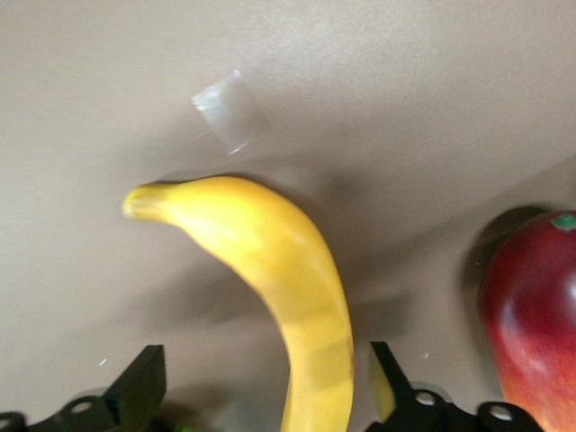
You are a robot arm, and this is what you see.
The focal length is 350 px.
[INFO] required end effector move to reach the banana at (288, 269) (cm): 0.9 right, 4.3 up and 1.6 back
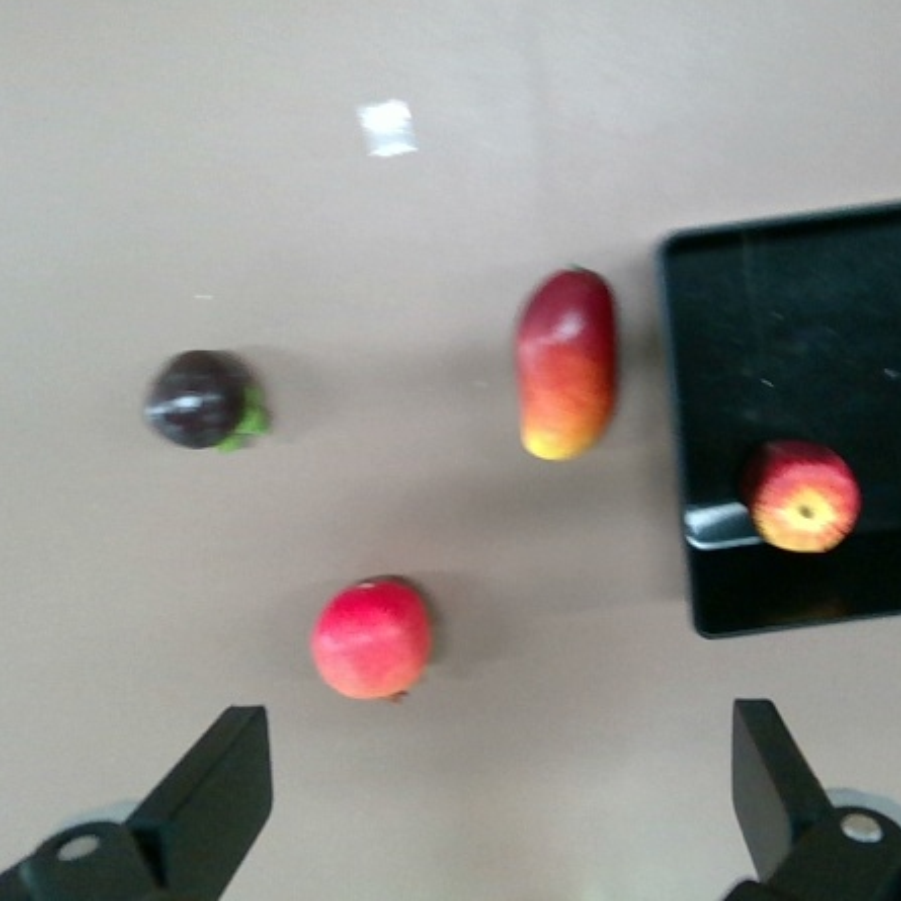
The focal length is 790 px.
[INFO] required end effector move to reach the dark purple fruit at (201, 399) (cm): 20.8 left, 4.9 up and 32.3 forward
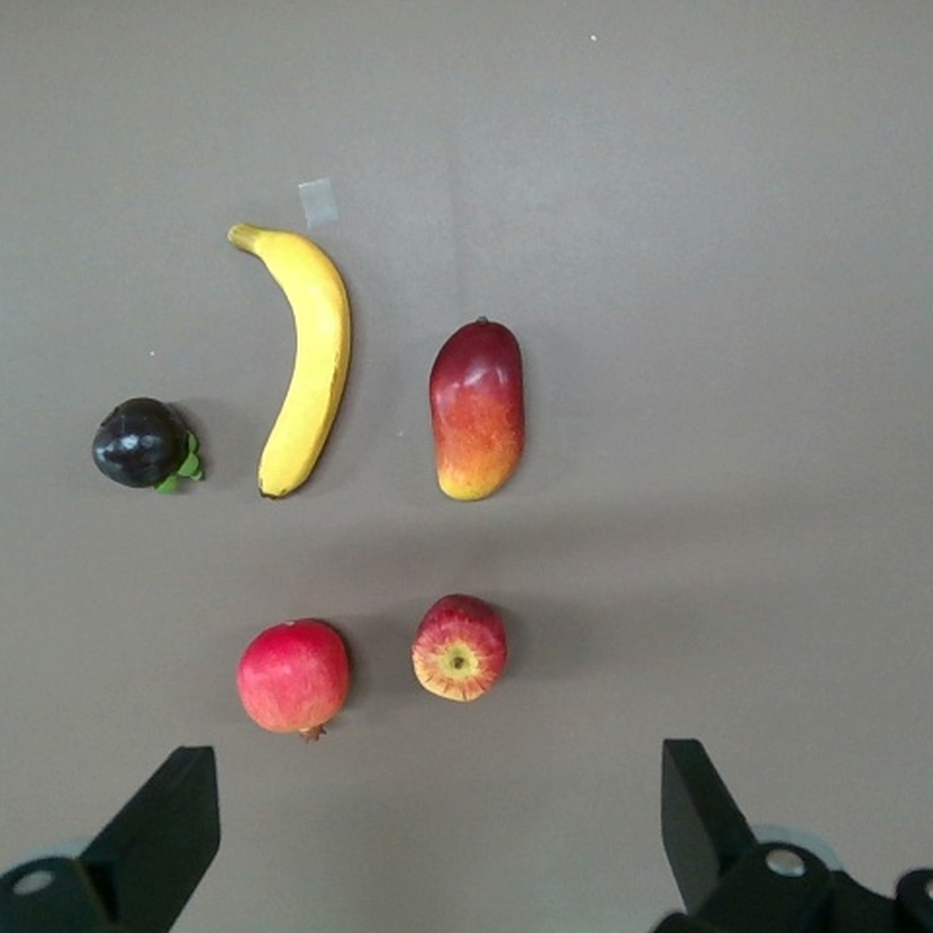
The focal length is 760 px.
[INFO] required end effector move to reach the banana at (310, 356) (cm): 11.3 left, 11.1 up and 35.4 forward
